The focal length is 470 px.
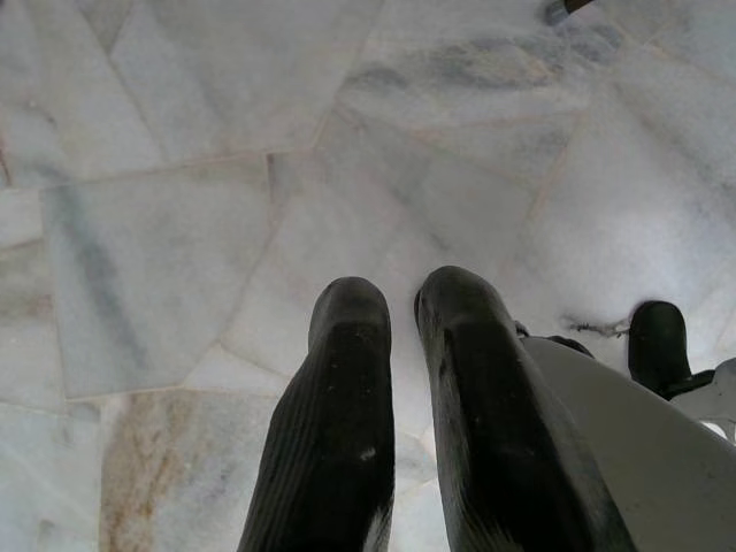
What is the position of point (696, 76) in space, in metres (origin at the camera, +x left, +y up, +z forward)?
(-0.457, 0.281, 0.648)

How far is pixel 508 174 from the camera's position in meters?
0.658

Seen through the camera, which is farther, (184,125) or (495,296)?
(184,125)

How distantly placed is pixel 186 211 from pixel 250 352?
0.762 ft

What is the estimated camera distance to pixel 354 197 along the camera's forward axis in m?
0.673

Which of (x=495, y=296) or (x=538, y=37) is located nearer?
(x=495, y=296)

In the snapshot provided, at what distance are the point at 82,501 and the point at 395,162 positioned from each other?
69.0cm

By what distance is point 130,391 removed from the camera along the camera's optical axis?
27.29 inches

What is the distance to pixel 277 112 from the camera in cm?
68.5

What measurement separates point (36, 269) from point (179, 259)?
23.1 cm

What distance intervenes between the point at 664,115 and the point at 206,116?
26.07 inches

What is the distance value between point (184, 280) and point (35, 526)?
1.439 ft

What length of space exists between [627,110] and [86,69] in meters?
0.810

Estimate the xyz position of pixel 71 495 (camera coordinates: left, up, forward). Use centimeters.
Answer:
(45.3, -33.1, 69.9)

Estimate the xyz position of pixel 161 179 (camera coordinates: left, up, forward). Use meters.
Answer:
(0.317, 0.145, 0.700)

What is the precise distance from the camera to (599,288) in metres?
0.649

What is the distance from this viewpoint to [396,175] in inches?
26.34

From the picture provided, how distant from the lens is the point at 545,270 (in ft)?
2.140

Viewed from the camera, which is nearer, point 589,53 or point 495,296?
point 495,296

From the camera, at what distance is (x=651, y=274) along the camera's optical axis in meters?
0.647

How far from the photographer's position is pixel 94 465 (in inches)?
27.43
